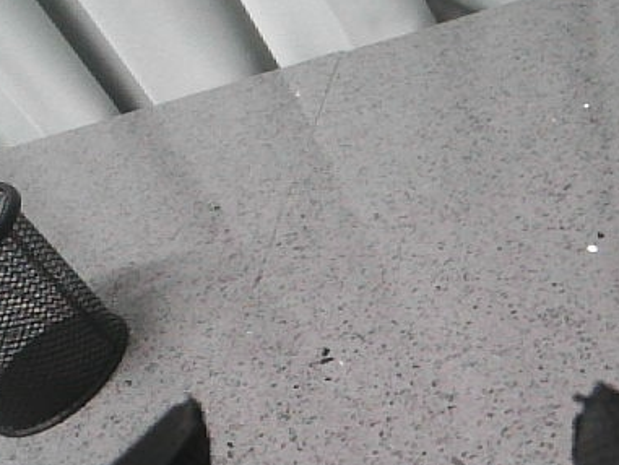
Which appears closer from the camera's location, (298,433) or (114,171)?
(298,433)

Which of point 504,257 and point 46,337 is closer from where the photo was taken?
point 504,257

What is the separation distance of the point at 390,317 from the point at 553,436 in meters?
0.105

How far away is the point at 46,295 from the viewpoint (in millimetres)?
415

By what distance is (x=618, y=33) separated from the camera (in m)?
0.466

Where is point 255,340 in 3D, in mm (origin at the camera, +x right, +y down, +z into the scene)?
(-26, 54, 401)

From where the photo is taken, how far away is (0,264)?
1.300 feet

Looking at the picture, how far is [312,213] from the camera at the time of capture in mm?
466

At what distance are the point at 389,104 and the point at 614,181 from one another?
0.605ft

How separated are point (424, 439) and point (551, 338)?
6.6 cm

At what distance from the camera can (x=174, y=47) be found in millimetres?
637

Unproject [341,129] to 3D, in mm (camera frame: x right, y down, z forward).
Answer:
(21, -67, 522)

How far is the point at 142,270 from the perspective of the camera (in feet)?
1.628

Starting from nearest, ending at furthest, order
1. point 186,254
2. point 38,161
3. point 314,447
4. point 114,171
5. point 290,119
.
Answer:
point 314,447
point 186,254
point 290,119
point 114,171
point 38,161

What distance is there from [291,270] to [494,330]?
13.3cm

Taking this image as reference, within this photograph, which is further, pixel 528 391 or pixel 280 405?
pixel 280 405

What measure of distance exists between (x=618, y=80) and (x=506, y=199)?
0.339 ft

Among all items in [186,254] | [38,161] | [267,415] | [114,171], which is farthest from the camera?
[38,161]

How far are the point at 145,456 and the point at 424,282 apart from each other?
294mm

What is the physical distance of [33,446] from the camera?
0.413m

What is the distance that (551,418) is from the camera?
0.292 m

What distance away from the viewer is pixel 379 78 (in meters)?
0.551

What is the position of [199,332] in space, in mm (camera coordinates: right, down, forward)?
(-57, 52, 426)
